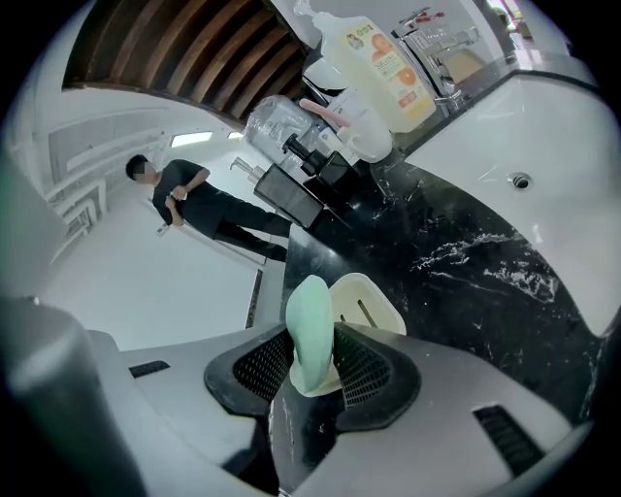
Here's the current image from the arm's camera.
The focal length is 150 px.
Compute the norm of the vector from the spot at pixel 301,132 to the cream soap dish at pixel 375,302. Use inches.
approx 48.0in
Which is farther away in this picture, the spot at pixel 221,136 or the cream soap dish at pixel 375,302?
The spot at pixel 221,136 lies farther out.
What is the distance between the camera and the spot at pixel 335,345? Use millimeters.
94mm from the camera.
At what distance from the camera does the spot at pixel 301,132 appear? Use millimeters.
Depth: 909mm.
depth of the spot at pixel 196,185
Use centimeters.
Somewhere near 89.4cm.
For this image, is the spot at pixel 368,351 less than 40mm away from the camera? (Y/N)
N.
